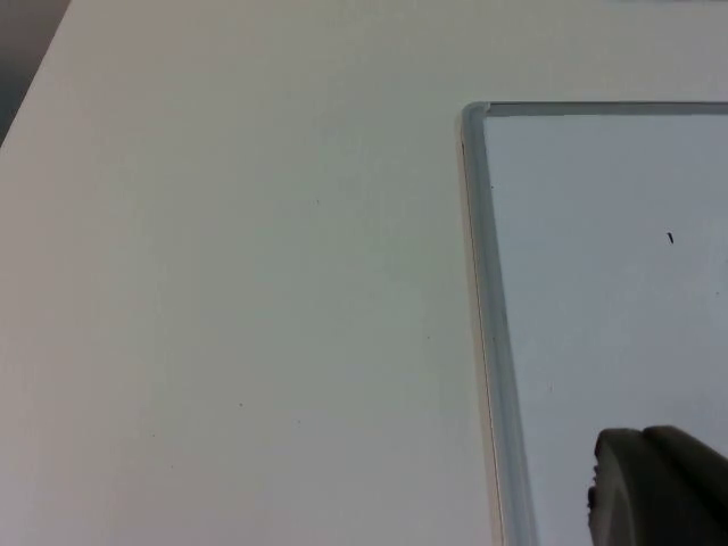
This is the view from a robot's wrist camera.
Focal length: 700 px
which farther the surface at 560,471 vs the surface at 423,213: the surface at 423,213
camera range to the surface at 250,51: 25.5 inches
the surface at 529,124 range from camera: 22.9 inches
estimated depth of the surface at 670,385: 16.9 inches
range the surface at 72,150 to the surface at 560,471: 17.2 inches
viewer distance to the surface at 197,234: 19.9 inches
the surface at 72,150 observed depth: 22.0 inches
